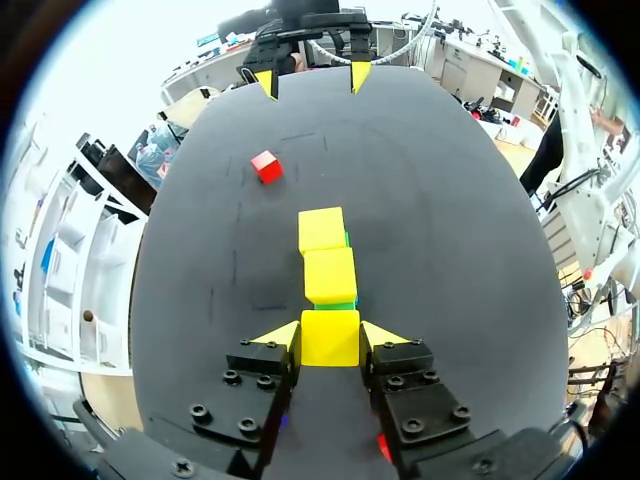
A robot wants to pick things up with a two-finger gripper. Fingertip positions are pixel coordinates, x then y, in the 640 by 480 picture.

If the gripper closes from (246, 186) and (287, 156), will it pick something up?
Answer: Yes

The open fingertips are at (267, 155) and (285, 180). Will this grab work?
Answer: Yes

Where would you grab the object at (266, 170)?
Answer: [[252, 181], [282, 162]]

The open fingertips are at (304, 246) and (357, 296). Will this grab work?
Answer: No

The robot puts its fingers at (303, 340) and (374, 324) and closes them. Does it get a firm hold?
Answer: No

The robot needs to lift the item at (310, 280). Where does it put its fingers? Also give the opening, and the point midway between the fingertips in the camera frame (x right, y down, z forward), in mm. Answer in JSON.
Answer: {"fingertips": [[294, 272], [363, 259]], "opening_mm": 54, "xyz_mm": [-1, 16, 160]}

